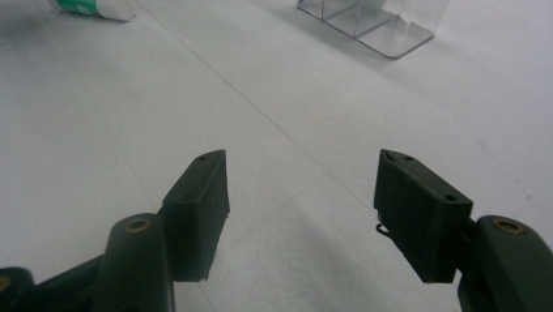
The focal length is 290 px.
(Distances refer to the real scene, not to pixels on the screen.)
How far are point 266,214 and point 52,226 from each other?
12.3cm

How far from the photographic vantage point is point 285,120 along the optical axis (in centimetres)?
19.8

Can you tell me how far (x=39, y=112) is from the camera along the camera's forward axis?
22.0 cm

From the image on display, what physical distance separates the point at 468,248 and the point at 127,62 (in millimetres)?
280

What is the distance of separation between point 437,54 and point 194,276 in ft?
0.82

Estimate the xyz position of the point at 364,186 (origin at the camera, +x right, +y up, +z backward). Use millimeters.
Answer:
(51, -17, -164)

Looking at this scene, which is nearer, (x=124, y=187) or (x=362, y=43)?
(x=124, y=187)

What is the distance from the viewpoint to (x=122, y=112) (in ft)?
0.70

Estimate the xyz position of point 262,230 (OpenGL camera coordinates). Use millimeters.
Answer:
(-8, -40, -152)

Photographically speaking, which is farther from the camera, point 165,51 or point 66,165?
point 165,51

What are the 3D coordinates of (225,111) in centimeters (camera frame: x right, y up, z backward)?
(-3.7, 3.2, -20.7)

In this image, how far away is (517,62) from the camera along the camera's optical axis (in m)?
0.22

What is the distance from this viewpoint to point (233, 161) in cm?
18.0

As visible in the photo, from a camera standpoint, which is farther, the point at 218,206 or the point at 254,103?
the point at 254,103

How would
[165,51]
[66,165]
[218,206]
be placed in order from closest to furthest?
1. [218,206]
2. [66,165]
3. [165,51]

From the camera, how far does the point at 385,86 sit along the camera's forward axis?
0.21m

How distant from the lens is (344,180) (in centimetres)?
16.7

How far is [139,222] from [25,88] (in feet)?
0.85

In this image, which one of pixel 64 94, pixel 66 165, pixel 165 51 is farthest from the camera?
pixel 165 51

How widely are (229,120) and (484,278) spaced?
0.555 feet

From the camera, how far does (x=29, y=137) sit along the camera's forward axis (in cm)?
20.5

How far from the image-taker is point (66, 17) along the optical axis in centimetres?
31.1

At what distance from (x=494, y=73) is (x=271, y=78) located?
0.17 meters
